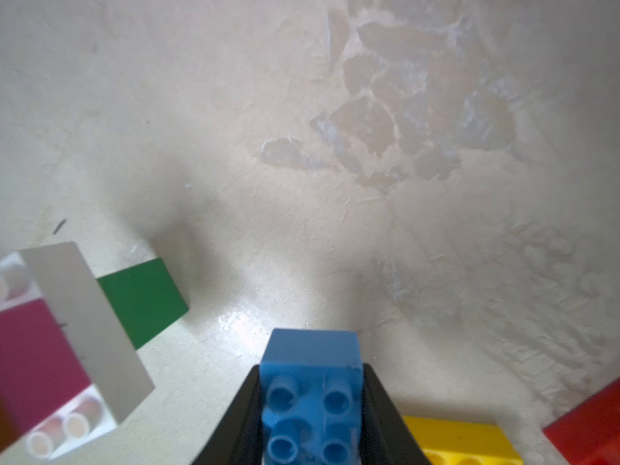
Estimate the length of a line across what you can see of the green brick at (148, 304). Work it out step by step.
Actual size ~ 3.1 cm
Edge pixels: (128, 268), (162, 329)
Apparent size = sqrt((162 - 128)**2 + (329 - 268)**2) = 70 px
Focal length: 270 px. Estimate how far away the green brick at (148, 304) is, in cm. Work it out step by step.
Distance = focal length * actual size / apparent size = 270 * 3.1 / 70 = 12.0 cm
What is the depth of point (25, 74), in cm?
13.9
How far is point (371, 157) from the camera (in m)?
0.127
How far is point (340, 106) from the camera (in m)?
0.126
